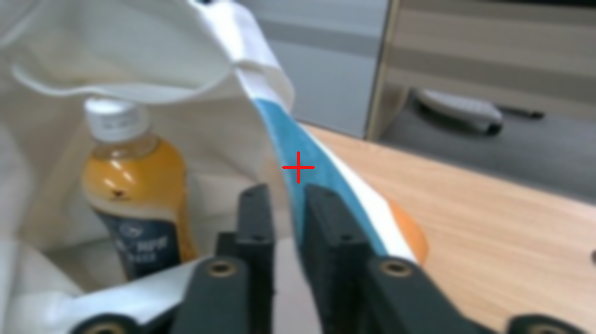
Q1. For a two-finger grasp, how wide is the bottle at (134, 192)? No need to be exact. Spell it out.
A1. Six centimetres

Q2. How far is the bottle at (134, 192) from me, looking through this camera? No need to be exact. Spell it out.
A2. Eighteen centimetres

